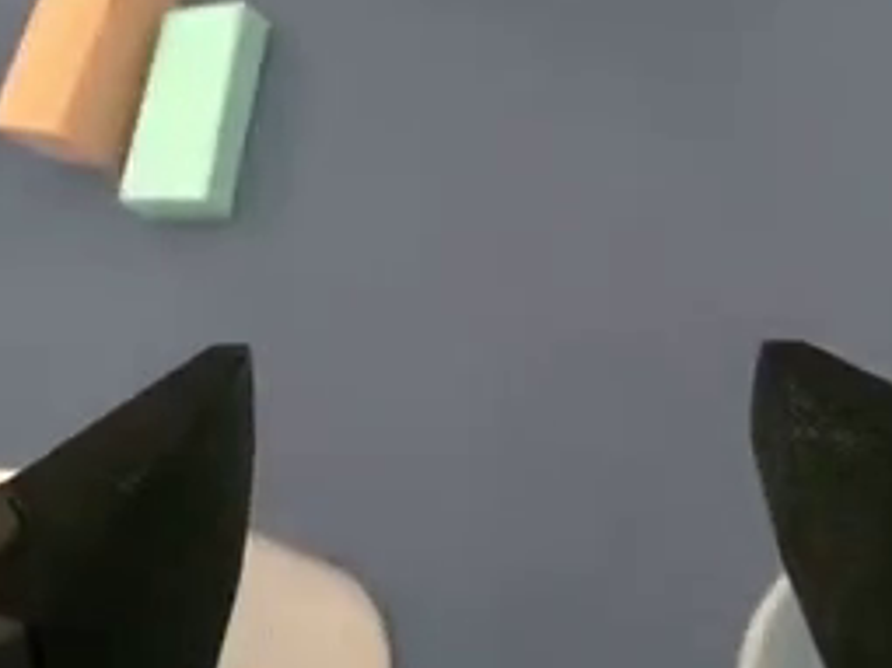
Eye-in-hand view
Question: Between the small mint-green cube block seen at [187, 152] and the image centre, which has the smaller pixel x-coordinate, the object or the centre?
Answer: the object

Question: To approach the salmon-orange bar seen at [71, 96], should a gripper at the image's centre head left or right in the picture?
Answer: left

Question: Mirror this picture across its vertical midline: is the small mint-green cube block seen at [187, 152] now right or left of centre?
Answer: right

